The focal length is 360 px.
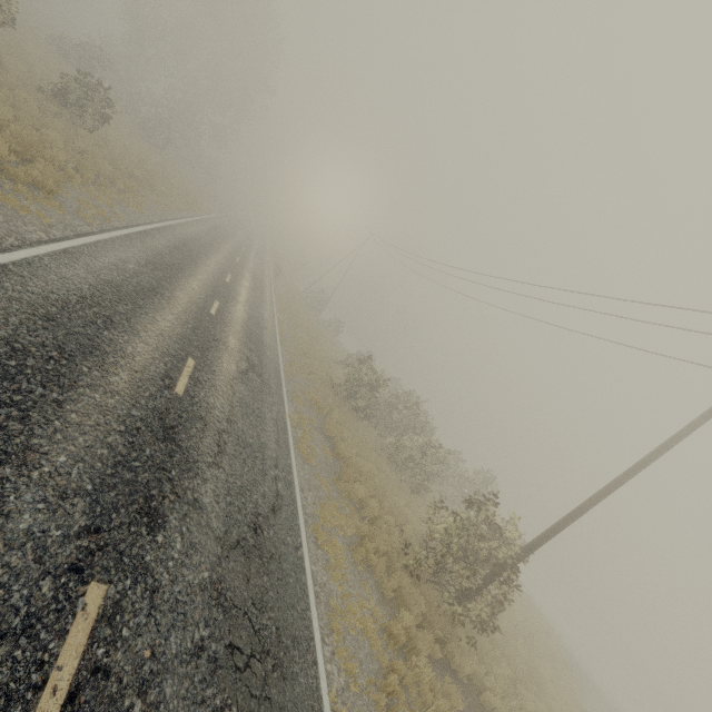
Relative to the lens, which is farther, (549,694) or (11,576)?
(549,694)

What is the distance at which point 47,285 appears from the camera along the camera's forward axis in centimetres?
657

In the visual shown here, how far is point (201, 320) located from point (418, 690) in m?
10.8

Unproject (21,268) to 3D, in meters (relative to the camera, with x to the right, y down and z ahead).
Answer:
(-5.99, -1.56, 6.38)

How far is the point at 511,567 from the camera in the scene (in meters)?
10.3

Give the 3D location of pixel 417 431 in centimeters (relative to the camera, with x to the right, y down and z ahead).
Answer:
(378, 460, 2180)

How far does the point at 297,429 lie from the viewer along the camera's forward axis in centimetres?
1195

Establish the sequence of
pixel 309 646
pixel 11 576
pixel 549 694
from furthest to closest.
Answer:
pixel 549 694, pixel 309 646, pixel 11 576

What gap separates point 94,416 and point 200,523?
221 centimetres

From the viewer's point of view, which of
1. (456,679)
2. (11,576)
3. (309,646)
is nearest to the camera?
(11,576)

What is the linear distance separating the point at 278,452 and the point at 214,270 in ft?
37.5

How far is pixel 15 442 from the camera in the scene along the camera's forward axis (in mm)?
4043

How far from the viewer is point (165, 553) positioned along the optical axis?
4539 millimetres

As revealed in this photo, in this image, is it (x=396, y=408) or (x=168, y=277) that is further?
(x=396, y=408)

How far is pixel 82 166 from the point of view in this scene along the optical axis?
41.8 ft

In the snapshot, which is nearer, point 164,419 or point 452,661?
point 164,419

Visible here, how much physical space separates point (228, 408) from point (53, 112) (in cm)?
1632

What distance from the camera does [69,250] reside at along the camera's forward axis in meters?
8.12
